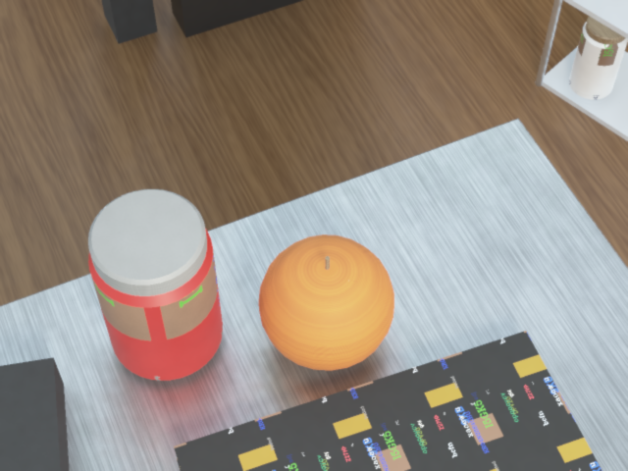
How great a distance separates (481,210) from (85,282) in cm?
26.1

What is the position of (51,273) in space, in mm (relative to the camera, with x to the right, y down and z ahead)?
(-411, 59, 1785)

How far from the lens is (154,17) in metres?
2.050

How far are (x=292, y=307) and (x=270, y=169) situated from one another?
128.0 cm

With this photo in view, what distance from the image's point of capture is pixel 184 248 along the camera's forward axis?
0.603 metres

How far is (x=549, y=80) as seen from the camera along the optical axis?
78.90 inches

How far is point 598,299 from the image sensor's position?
71.2 cm

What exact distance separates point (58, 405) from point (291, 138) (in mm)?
1330

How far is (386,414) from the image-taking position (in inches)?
25.52

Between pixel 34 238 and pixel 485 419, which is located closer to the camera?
pixel 485 419

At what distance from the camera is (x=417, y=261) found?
28.69 inches

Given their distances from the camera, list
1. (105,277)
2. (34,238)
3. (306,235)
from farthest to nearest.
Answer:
1. (34,238)
2. (306,235)
3. (105,277)

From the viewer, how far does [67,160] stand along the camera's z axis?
6.281 ft

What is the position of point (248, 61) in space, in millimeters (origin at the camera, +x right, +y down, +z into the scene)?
(-117, -312, 2044)

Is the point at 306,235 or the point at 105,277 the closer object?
the point at 105,277

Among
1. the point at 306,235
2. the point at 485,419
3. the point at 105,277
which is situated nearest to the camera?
the point at 105,277

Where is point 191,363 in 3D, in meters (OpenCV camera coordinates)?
(-0.071, 0.075, 0.667)

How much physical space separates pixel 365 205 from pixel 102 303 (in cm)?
20.5

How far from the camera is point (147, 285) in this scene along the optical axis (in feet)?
1.944

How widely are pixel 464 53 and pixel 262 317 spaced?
1480 mm

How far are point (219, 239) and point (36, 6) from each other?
1.520 metres

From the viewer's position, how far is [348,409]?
650 mm
